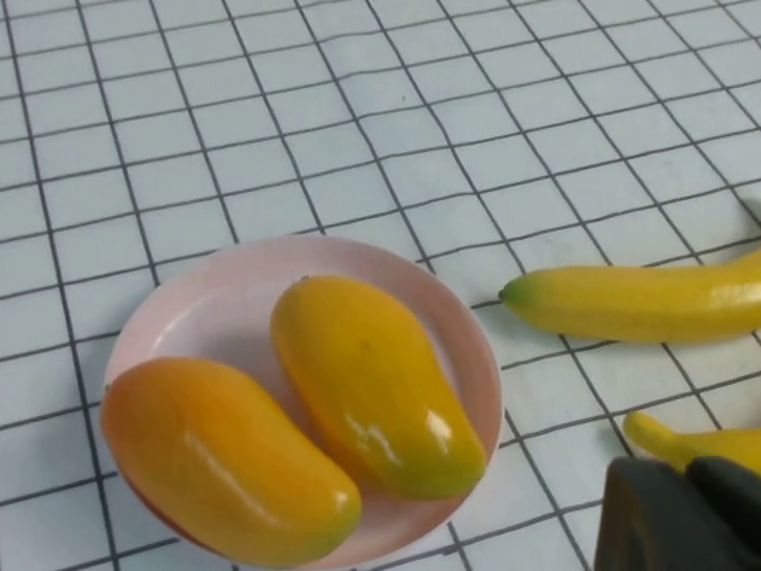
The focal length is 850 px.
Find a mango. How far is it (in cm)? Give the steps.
Position in the image: (355, 352)
Opposite edges: (318, 276), (428, 499)
Size in pixels = sqrt((428 - 318)**2 + (499 - 276)**2) = 249 px
Real size ~ 11.2 cm
Depth = focal length * real size / size in pixels = 850 * 11.2 / 249 = 38.2 cm
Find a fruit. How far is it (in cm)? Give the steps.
Position in the image: (203, 443)
Opposite edges: (129, 369), (317, 557)
Size in pixels = sqrt((317 - 129)**2 + (557 - 369)**2) = 266 px
Real size ~ 11.2 cm
Depth = focal length * real size / size in pixels = 850 * 11.2 / 266 = 35.8 cm
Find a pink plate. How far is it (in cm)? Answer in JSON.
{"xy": [210, 313], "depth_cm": 45.0}
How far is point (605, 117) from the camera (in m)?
0.54
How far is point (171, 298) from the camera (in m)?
0.44
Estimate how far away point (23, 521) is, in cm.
39.1
